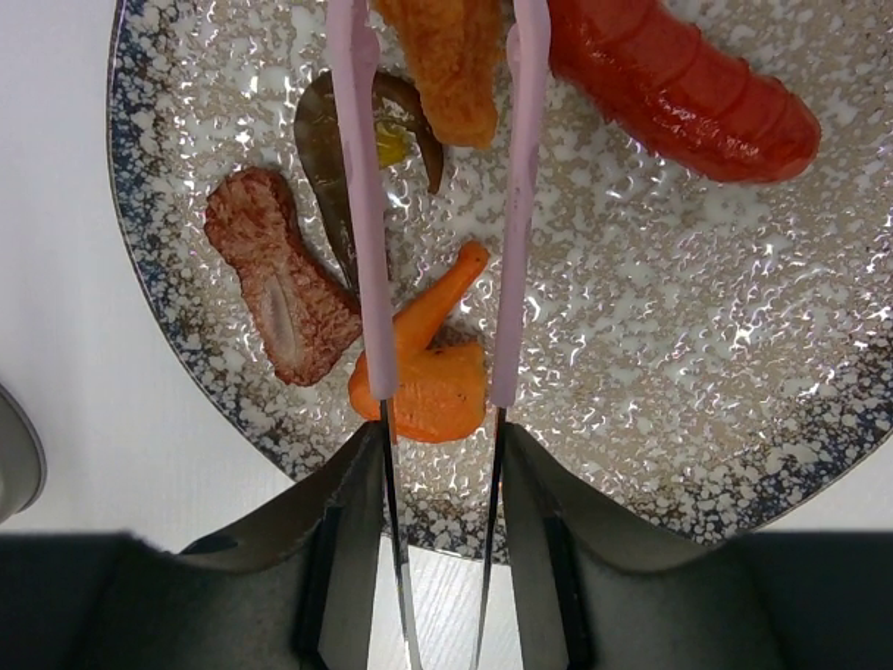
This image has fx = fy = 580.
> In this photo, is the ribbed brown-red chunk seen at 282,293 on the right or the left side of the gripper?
left
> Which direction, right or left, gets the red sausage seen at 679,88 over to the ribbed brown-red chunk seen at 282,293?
left
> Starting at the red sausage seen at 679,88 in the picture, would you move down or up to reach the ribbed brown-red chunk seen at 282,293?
down
